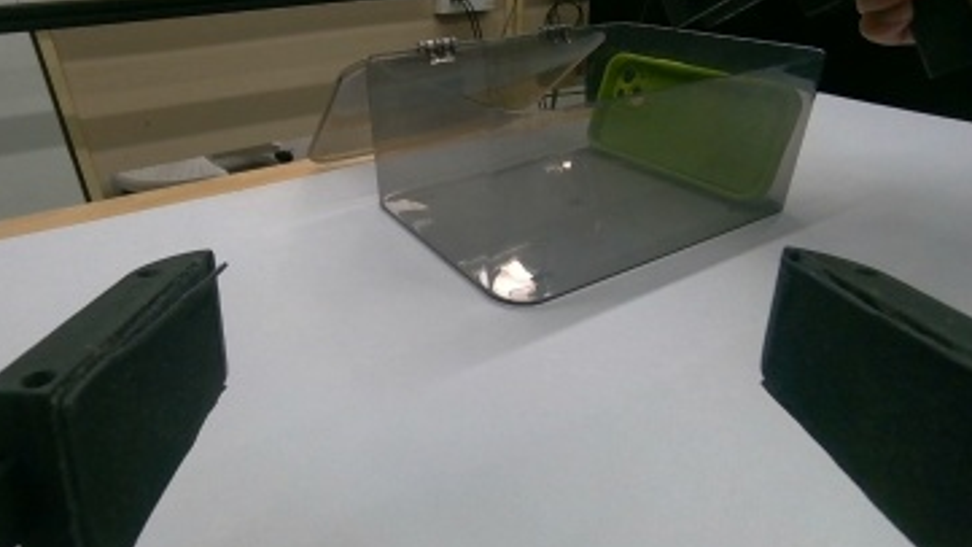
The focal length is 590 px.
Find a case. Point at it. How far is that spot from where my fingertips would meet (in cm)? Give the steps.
Where the fingertips would meet: at (478, 275), depth ≈ 11.4 cm
Case: at (585, 146), depth ≈ 26.3 cm
Forward = object depth - fingertip depth = 26.3 - 11.4 = 14.9 cm
Right of the fingertips ≈ 6.1 cm
Down from the fingertips ≈ -4.8 cm
Distance = √(forward² + right² + down²) = √(14.9² + 6.1² + (-4.8)²) = 16.8 cm
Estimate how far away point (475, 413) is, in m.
0.225
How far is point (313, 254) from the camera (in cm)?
34.4
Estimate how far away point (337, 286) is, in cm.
31.1
